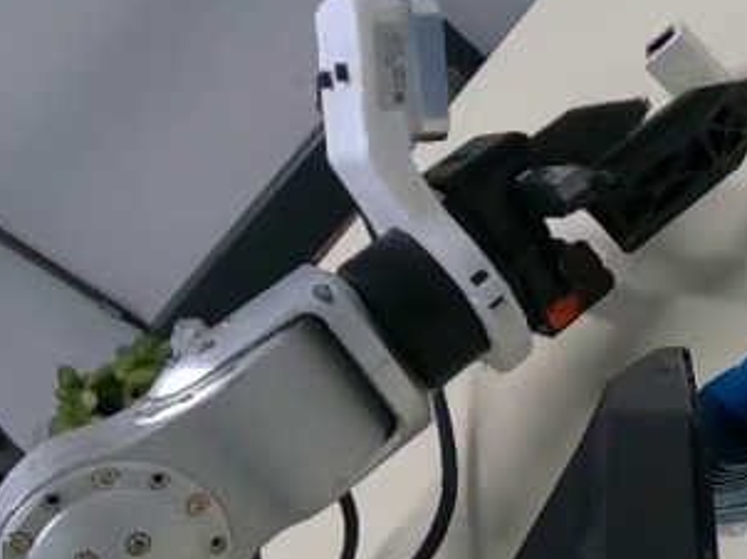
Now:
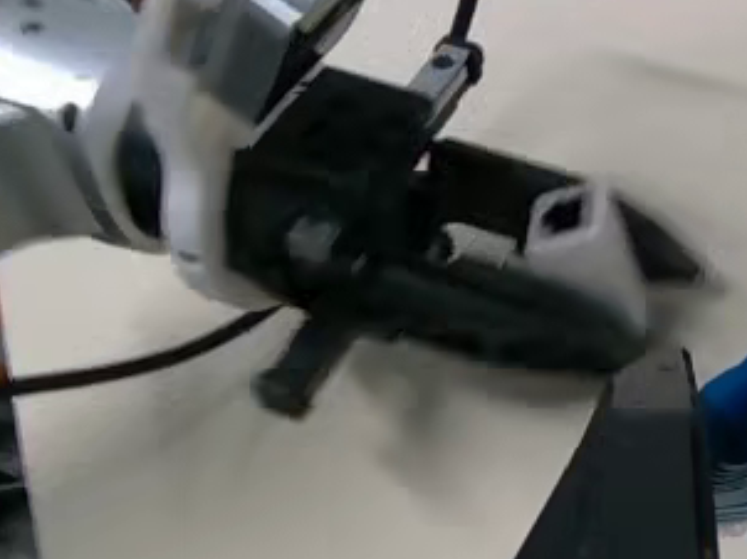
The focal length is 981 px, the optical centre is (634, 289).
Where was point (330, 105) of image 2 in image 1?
moved
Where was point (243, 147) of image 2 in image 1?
moved
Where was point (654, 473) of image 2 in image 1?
on the gripper
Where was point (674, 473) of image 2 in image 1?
on the gripper
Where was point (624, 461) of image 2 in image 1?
on the gripper
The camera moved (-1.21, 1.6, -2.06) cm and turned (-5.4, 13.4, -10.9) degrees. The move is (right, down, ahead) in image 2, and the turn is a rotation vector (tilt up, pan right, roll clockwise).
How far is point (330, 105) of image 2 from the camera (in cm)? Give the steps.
Same point in image 1: it moved, so can't triangulate
Estimated depth ≈ 23.6 cm
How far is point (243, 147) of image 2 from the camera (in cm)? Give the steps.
Same point in image 1: it moved, so can't triangulate
Estimated depth ≈ 21.3 cm
